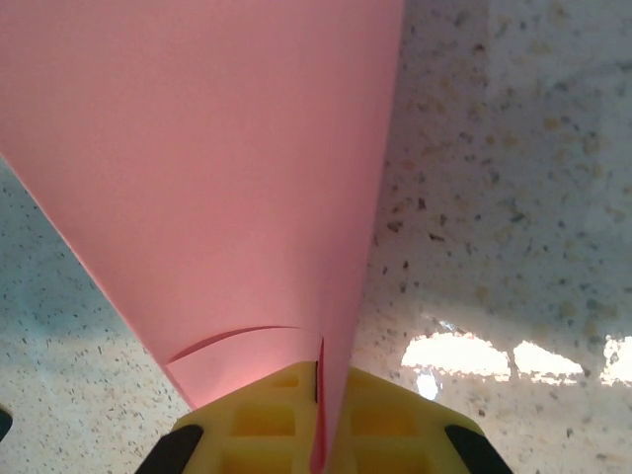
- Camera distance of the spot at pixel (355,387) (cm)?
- 7.7 centimeters
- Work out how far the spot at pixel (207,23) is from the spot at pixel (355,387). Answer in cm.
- 9.6 centimeters
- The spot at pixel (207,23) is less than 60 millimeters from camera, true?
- no
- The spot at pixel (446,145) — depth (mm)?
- 101 millimeters
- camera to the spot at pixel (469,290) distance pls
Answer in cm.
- 10.7 centimeters
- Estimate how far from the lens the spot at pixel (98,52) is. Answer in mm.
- 117 millimeters
